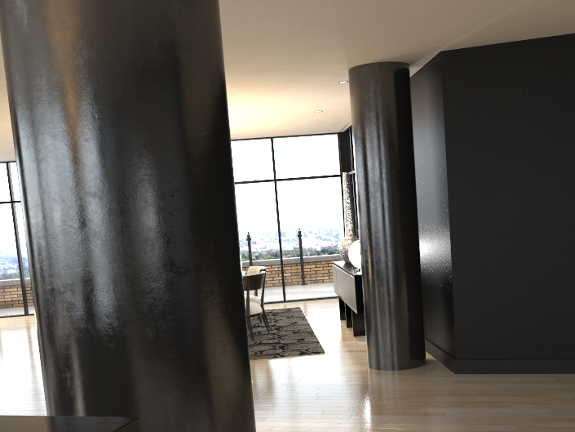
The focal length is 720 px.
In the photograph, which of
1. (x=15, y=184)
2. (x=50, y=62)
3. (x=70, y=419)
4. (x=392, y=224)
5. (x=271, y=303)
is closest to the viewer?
(x=70, y=419)

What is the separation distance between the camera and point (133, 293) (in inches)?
111

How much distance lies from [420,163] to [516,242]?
4.79ft

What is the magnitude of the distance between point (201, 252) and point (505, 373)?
3913 millimetres

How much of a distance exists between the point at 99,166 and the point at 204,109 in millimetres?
498

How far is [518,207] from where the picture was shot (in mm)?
5922

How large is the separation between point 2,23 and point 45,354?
127 cm

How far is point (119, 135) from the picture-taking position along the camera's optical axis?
2812 mm

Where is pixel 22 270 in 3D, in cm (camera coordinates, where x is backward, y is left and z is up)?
(-1308, 473, -99)

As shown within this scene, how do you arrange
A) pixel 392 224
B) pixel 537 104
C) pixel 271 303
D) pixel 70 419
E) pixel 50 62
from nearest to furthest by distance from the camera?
pixel 70 419 < pixel 50 62 < pixel 537 104 < pixel 392 224 < pixel 271 303

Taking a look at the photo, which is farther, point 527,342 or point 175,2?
point 527,342

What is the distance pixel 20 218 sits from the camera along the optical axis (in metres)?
13.1

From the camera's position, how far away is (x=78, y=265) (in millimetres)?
2788

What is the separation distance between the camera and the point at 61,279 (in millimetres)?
2801

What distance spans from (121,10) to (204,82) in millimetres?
409

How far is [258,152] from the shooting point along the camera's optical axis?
1205 cm

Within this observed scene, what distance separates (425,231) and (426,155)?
29.4 inches

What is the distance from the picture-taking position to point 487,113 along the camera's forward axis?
5.99 m

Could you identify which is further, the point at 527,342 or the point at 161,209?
the point at 527,342

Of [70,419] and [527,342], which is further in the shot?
[527,342]

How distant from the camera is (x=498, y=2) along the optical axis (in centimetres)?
475

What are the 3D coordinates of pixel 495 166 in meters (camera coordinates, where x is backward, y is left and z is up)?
(-5.98, -1.73, 0.41)

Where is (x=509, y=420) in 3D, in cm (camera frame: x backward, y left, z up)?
(-470, -150, -138)
